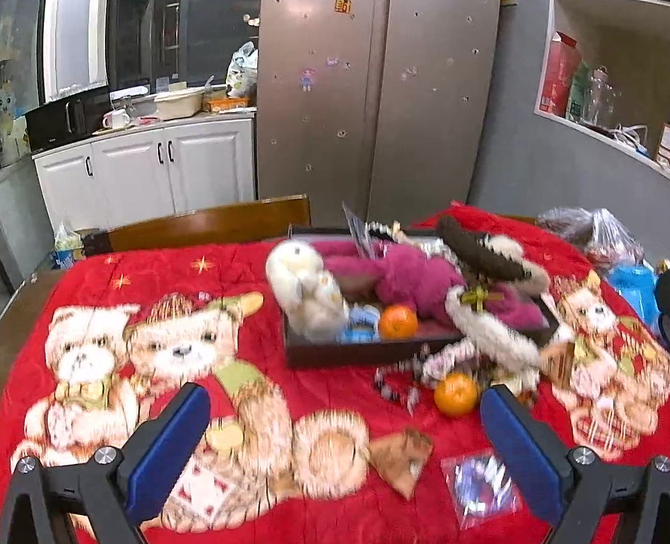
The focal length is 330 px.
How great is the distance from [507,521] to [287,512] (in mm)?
177

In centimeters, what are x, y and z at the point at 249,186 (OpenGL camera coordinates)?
(-44.1, 44.4, -162.0)

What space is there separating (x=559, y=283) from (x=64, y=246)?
81.81 inches

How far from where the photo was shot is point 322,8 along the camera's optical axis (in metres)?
0.851

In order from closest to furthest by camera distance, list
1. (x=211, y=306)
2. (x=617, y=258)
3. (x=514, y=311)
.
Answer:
1. (x=514, y=311)
2. (x=211, y=306)
3. (x=617, y=258)

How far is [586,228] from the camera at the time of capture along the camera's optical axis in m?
0.590

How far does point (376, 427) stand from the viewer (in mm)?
261

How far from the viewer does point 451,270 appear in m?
0.354

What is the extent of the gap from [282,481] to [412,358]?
171 mm

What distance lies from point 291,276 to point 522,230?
50.9cm

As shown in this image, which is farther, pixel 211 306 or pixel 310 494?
pixel 211 306

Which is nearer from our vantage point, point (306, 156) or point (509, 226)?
point (509, 226)

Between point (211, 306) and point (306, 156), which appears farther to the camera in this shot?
point (306, 156)

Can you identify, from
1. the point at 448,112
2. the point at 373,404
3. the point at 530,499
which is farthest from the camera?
the point at 448,112

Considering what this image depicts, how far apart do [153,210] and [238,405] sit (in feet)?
5.450

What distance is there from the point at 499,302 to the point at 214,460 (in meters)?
0.334

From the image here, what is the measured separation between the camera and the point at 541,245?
21.38 inches

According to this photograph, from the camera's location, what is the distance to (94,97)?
1239 millimetres

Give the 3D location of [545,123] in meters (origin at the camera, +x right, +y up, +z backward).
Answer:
(0.734, 0.537, -0.900)

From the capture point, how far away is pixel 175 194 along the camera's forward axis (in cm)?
155.5

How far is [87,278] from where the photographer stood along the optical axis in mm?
387

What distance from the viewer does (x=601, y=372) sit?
30.2 centimetres

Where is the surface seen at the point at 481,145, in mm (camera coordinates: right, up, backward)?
(645, 569, -1282)
